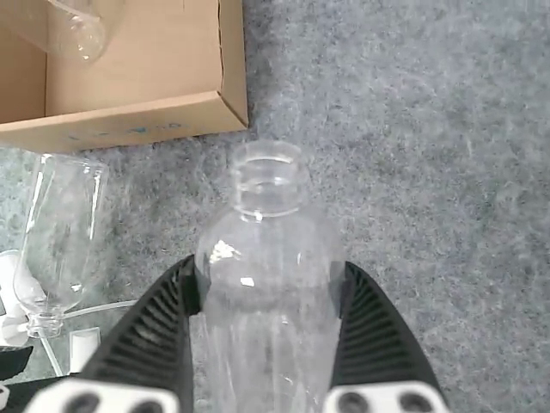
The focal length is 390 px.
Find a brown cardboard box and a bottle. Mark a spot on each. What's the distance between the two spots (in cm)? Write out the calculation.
Brown cardboard box: pixel (167, 81), depth ≈ 27.8 cm
Bottle: pixel (64, 215), depth ≈ 27.6 cm
Offset in the image plane ≈ 12.0 cm
Depth offset = 27.8 − 27.6 = 0.2 cm
Total distance = √(offset in the image plane² + depth offset²) = √(12.0² + 0.2²) = 12.0 cm
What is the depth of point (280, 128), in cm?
25.6
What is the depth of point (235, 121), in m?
0.24
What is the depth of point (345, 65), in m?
0.26
